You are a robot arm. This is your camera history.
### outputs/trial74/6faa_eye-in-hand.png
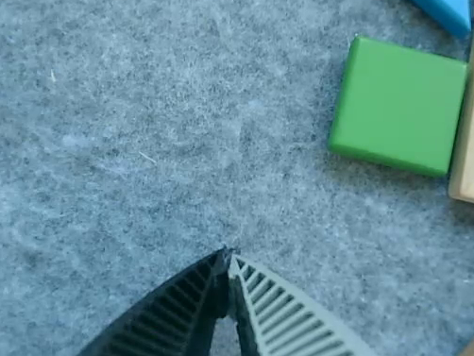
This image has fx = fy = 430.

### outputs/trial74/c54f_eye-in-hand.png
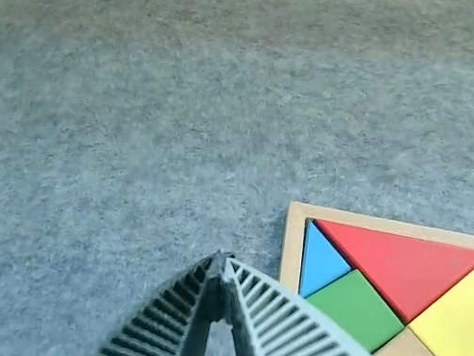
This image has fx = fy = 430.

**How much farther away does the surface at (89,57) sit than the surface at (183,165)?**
6.0 cm

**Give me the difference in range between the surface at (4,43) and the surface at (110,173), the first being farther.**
7.1 cm

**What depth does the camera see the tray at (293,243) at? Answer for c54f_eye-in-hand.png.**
22.1 cm

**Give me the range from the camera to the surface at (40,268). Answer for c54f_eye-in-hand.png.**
21.0 cm

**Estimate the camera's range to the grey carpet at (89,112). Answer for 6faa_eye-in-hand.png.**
13.9 cm

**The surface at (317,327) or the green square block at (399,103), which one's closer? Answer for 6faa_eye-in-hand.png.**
The surface at (317,327)

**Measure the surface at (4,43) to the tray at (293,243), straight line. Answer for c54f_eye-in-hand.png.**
26.0 cm

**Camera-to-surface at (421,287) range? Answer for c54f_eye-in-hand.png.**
20.9 cm

